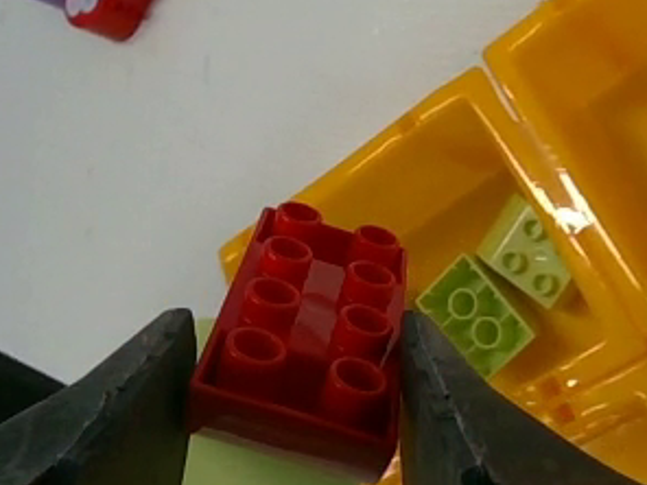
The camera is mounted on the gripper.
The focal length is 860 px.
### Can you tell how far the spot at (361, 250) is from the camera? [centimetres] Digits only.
16.5

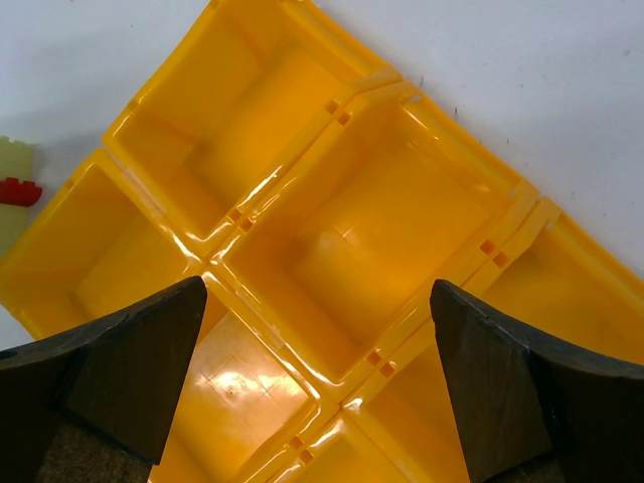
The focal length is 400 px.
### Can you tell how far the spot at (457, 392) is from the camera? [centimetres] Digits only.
11.9

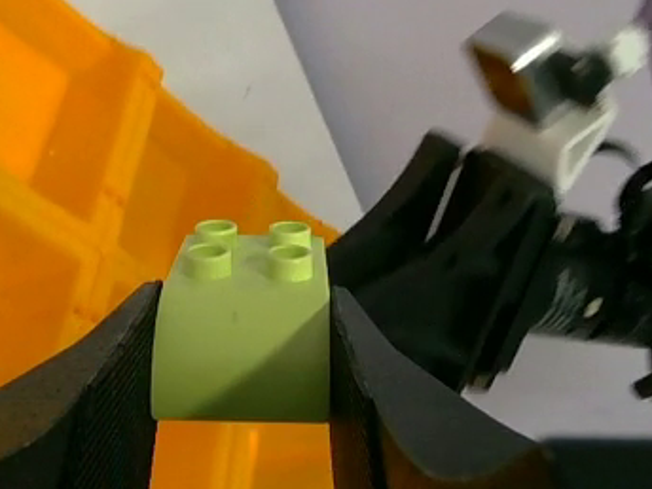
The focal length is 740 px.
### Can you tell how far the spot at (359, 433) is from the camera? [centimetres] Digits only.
8.3

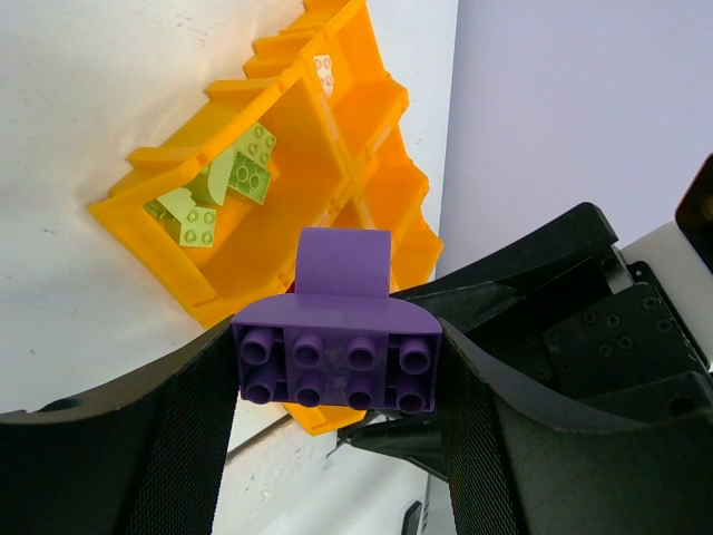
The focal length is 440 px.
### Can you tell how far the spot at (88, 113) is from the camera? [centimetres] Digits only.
27.7

